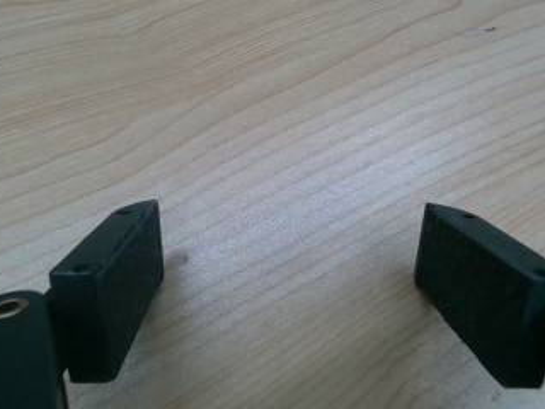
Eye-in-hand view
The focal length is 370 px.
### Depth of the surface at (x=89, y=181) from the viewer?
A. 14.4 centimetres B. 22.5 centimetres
A

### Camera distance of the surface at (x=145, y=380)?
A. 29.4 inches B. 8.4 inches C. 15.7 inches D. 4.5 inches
D

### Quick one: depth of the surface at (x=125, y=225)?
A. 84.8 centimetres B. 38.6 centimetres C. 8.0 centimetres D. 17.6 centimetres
C

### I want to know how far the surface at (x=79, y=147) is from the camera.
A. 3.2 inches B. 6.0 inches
B

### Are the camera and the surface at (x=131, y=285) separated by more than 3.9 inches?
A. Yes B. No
B

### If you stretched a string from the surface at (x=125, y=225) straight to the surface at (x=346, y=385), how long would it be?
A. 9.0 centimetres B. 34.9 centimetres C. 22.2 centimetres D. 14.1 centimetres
A

